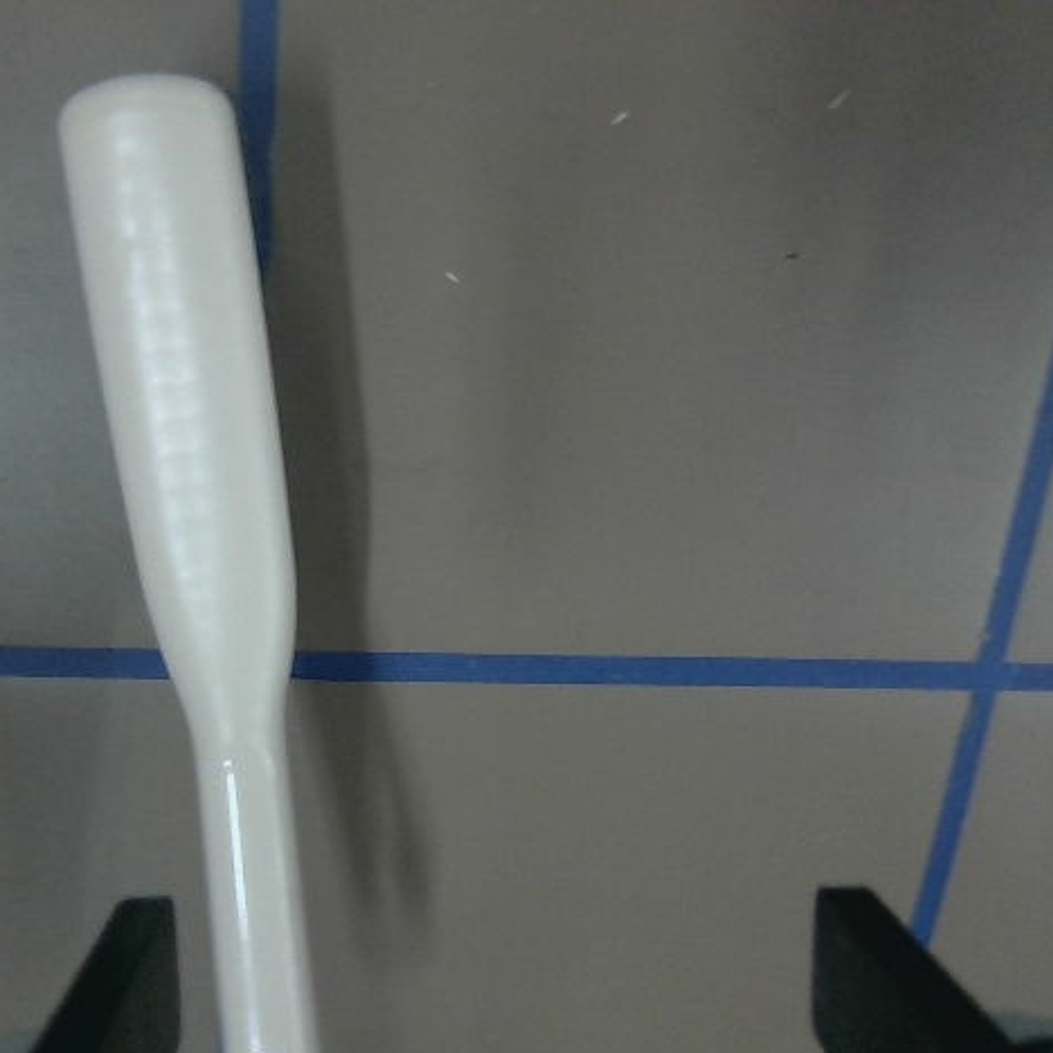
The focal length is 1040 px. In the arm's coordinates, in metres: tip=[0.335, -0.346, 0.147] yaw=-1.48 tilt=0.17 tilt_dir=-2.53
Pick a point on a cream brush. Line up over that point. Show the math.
Cream brush: at (187, 451)
Where the gripper would land: (409, 606)
Gap right in the picture: about -0.055 m
Gap up in the picture: about 0.059 m
Picture right, in the arm's axes = (cos(yaw), sin(yaw)) = (cos(-1.48), sin(-1.48)) = (0.091, -0.996)
Picture up, in the arm's axes = (-sin(yaw), cos(yaw)) = (0.996, 0.091)
Move = gap right * picture right + gap up * picture up = -0.055 * (0.091, -0.996) + 0.059 * (0.996, 0.091) = (0.054, 0.060) m
Target = tip + move = (0.335, -0.346) + (0.054, 0.060) = (0.389, -0.286) m
Length of the move = sqrt(0.054^2 + 0.060^2) = 0.081 m
Lined up already (within 0.02 m)? 0.081 >= 0.02, so no
